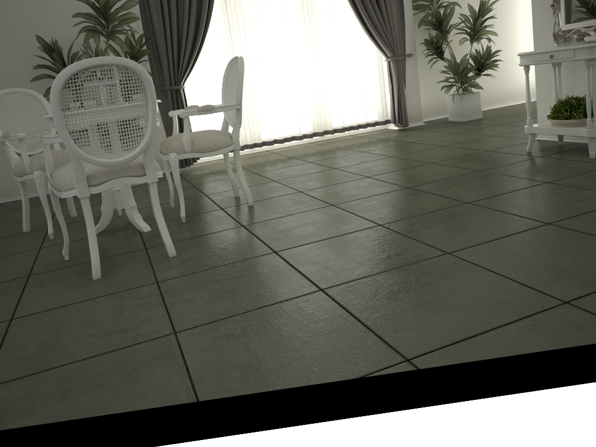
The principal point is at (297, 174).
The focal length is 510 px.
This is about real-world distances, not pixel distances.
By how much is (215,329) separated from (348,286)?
0.55m

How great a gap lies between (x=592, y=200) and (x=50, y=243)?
3.28m

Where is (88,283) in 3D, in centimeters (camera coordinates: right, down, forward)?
(-103, 53, 252)

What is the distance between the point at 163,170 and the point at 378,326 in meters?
4.63

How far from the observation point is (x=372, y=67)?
6.71 metres

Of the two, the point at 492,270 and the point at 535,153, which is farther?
the point at 535,153

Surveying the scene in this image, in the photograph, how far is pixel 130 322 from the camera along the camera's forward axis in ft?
6.57

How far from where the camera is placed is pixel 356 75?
21.8 ft

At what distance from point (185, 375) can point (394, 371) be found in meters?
0.63

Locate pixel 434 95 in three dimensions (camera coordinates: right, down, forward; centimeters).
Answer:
(199, -116, 749)

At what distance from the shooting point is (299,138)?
6371mm

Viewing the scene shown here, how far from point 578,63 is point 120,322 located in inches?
158

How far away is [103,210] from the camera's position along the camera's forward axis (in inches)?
135

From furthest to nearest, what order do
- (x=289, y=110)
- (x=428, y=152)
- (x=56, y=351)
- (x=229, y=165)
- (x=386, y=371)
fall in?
(x=289, y=110) → (x=428, y=152) → (x=229, y=165) → (x=56, y=351) → (x=386, y=371)

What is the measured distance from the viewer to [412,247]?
240 cm

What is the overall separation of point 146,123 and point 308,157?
3.09 m

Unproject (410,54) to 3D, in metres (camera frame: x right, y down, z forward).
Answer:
(1.48, -1.59, 6.78)

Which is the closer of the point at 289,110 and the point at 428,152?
the point at 428,152

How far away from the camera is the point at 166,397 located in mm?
1469

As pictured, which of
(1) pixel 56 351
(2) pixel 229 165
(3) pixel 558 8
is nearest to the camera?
(1) pixel 56 351

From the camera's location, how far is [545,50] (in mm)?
3867

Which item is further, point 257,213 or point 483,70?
point 483,70

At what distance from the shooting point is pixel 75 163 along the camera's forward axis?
2.46m
